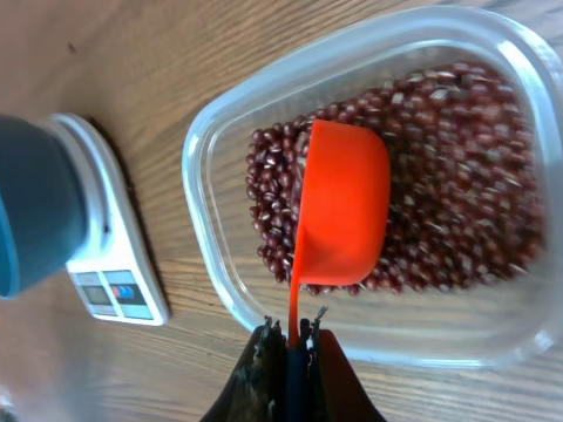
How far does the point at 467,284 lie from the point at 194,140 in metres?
0.135

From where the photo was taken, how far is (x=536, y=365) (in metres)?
0.174

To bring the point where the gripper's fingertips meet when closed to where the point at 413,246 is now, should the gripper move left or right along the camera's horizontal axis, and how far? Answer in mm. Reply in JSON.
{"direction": "right", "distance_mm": 52}

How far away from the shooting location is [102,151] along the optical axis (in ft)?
1.149

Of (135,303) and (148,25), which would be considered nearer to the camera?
(148,25)

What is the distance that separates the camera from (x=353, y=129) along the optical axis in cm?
14.9

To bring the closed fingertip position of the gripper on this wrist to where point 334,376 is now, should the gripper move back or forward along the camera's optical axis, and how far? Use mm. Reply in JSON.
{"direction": "back", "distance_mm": 27}

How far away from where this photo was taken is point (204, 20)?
0.840ft

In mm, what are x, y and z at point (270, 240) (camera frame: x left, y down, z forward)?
(5, 16, 203)

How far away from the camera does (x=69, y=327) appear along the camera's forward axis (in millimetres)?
577

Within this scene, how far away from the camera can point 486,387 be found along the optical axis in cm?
19.3

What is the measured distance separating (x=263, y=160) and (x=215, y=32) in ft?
0.369

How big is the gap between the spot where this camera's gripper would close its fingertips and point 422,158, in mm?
97

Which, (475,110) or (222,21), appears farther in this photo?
(222,21)

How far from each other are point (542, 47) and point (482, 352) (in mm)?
146

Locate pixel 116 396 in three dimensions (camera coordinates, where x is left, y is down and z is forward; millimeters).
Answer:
(222, 252, 528)

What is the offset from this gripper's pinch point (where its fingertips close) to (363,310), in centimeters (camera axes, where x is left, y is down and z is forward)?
(-4.4, 2.7, 13.7)

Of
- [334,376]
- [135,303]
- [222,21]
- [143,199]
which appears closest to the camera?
[334,376]

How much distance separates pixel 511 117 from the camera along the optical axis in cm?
12.8

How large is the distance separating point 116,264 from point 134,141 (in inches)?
4.76

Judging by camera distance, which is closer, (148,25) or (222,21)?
(222,21)

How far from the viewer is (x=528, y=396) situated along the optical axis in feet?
0.593

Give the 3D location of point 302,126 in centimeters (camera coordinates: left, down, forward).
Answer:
(-1.0, -4.0, 17.9)

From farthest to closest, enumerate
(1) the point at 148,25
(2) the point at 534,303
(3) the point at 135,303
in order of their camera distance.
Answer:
1. (3) the point at 135,303
2. (1) the point at 148,25
3. (2) the point at 534,303

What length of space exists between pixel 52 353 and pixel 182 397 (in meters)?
0.385

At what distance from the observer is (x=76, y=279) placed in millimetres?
453

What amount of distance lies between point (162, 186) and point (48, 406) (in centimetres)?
69.3
